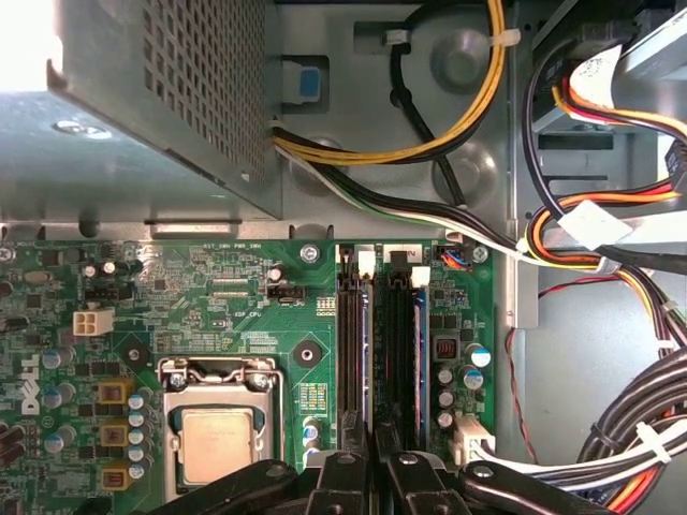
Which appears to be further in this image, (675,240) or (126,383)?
(126,383)

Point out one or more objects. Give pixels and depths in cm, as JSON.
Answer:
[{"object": "like blue-green stick", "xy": [421, 355], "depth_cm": 16.5}, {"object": "processor socket", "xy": [220, 440], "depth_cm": 17.8}]

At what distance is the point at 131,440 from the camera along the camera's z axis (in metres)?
0.18

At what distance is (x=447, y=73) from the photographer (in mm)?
192

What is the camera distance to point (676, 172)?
0.367 feet

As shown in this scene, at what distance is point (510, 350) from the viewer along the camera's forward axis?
189 mm

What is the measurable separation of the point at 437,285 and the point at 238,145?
0.10 metres

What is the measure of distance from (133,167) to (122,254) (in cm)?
12.1

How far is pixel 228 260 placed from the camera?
0.18 metres

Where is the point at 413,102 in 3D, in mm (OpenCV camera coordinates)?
(32, -73, 192)

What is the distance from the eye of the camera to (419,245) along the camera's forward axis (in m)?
0.17

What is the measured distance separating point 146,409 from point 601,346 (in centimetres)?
20.7

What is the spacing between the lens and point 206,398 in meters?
0.18

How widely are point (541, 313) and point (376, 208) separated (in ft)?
0.30

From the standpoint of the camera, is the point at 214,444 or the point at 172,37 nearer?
the point at 172,37

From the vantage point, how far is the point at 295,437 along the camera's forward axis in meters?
0.18

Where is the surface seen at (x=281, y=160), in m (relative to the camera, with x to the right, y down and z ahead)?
(-0.027, -0.046, 0.190)

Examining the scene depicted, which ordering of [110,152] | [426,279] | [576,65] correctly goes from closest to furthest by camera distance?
[110,152]
[576,65]
[426,279]
